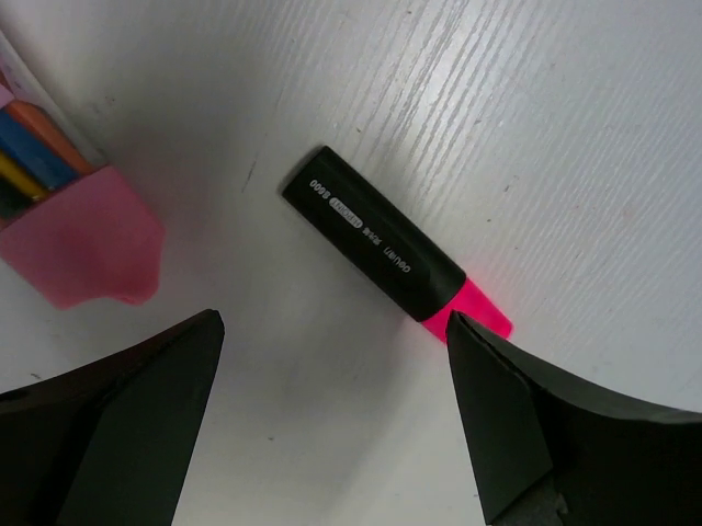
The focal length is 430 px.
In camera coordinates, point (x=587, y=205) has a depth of 16.9 centimeters.
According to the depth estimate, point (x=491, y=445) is 10.2 centimeters from the camera.
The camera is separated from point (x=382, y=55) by 14.4 centimeters.
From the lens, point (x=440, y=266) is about 16.1 centimeters away.
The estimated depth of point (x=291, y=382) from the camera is 19.1 centimeters.
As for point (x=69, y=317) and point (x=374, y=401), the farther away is point (x=374, y=401).
